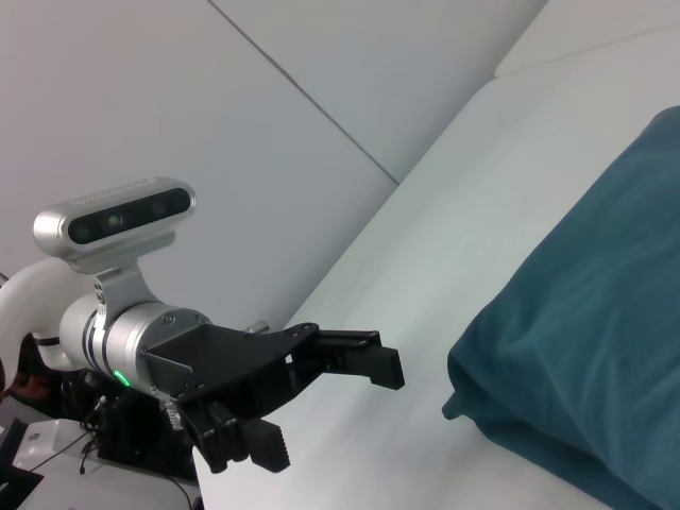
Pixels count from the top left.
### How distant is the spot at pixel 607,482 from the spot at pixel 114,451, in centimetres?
roughly 150.7 centimetres

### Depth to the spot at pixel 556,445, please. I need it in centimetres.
roughly 33.1 centimetres

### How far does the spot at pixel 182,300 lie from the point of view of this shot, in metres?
roughly 0.835 metres

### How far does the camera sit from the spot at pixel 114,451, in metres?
roughly 1.585 metres

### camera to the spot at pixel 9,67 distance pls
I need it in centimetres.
roughly 72.5 centimetres

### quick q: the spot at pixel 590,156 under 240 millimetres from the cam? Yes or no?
no

